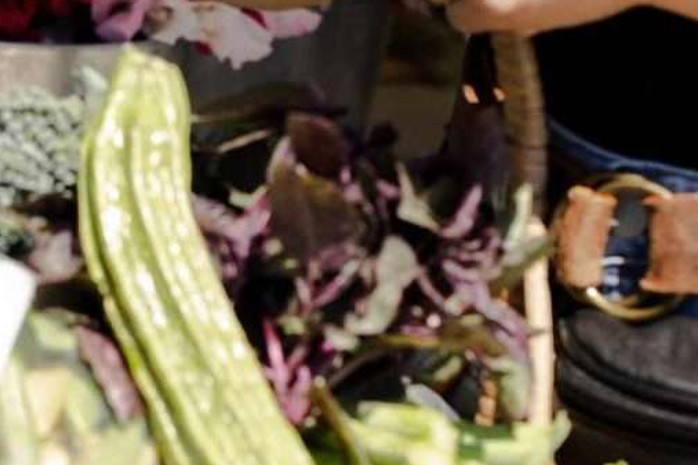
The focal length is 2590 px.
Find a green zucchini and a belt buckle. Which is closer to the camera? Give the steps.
Green zucchini: at (186, 322), depth ≈ 99.6 cm
Belt buckle: at (633, 298), depth ≈ 114.1 cm
Depths: 99.6 < 114.1
Answer: green zucchini
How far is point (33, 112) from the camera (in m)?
1.055
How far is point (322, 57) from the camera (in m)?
1.483
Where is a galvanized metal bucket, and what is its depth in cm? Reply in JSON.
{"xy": [17, 64], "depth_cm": 134.7}
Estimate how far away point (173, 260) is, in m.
1.001
